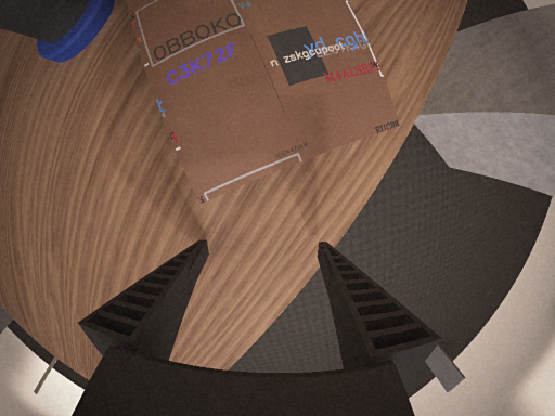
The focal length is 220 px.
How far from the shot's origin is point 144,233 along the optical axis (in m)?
0.153

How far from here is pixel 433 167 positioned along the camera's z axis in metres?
1.153

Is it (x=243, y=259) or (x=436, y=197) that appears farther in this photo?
(x=436, y=197)

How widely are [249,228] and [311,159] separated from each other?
6.7 centimetres

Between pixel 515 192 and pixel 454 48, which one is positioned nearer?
pixel 454 48

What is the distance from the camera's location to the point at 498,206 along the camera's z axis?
4.458ft

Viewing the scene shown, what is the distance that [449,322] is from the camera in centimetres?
173.6

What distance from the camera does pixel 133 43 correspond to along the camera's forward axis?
109 mm

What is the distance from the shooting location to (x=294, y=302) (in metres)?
1.305

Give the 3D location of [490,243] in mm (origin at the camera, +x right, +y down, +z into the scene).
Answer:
(2162, 358, 1477)

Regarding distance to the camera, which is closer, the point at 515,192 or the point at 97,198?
the point at 97,198

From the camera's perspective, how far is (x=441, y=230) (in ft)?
4.281

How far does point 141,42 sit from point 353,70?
14.3 centimetres

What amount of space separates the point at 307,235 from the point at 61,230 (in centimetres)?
23.5

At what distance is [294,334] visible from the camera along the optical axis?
1.397m

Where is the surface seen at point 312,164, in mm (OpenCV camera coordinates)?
(25, -31, 153)

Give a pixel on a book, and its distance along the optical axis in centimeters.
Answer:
(258, 83), 11.7 centimeters

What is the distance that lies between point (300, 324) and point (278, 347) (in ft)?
0.949
